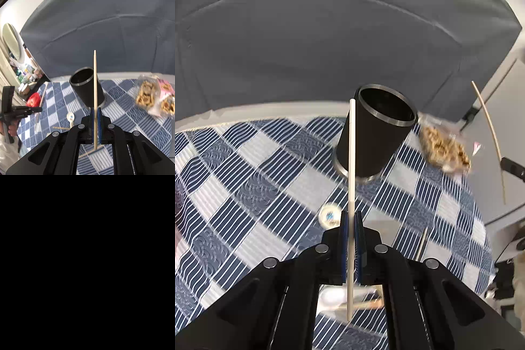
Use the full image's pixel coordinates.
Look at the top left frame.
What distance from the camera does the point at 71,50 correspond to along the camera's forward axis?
0.463m

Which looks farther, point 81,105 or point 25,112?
point 81,105

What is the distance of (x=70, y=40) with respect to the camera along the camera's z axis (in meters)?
0.405

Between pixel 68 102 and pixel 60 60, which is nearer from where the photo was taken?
pixel 68 102

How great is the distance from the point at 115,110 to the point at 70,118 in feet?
0.709

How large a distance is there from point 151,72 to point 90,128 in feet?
1.523

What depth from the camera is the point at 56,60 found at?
1.886ft

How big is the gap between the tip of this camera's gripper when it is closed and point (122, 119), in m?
0.217

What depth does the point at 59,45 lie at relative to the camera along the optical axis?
0.454 meters

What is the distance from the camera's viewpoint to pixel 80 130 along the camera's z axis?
2.94 inches

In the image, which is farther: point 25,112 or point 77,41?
point 77,41

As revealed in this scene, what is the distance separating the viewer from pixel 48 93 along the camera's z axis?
0.617 meters

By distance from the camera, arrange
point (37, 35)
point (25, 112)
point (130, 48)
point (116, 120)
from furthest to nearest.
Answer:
1. point (37, 35)
2. point (130, 48)
3. point (116, 120)
4. point (25, 112)

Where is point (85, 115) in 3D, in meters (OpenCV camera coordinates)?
(-0.011, 0.129, 0.365)

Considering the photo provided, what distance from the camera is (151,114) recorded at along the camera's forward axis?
23.4 cm

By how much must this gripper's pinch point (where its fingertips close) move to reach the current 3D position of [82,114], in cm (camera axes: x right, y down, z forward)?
(-3.6, 8.8, 24.7)

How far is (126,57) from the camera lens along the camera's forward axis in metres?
0.365

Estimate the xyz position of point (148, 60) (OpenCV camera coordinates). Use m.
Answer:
(0.302, -0.138, 0.318)

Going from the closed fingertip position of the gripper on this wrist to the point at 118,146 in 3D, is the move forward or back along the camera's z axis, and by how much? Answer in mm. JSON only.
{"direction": "back", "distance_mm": 77}

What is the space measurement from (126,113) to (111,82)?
0.199 m

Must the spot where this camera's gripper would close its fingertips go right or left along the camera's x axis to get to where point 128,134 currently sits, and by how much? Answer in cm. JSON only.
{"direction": "right", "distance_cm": 3.2}

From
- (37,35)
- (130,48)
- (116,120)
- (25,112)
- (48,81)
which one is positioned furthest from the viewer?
(48,81)

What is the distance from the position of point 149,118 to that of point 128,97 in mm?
133

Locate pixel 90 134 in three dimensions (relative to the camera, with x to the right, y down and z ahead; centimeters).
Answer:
(0.2, 4.7, 7.4)

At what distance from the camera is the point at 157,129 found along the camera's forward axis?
19.1 centimetres

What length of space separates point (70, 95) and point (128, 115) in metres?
0.351

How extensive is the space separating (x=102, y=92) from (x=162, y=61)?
0.354 m
